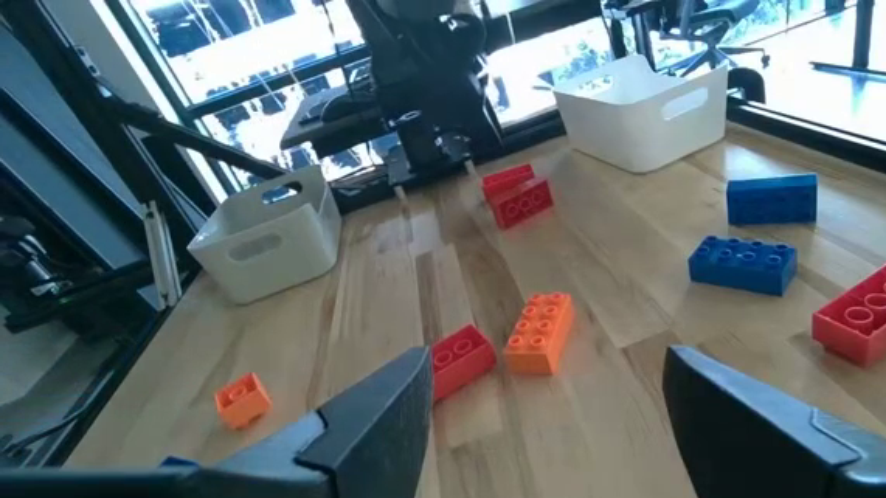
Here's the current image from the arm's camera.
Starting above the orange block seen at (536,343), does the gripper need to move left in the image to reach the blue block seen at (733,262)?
no
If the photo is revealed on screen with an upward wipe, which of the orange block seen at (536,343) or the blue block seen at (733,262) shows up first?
the orange block
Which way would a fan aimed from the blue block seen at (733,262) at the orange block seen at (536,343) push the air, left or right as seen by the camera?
left
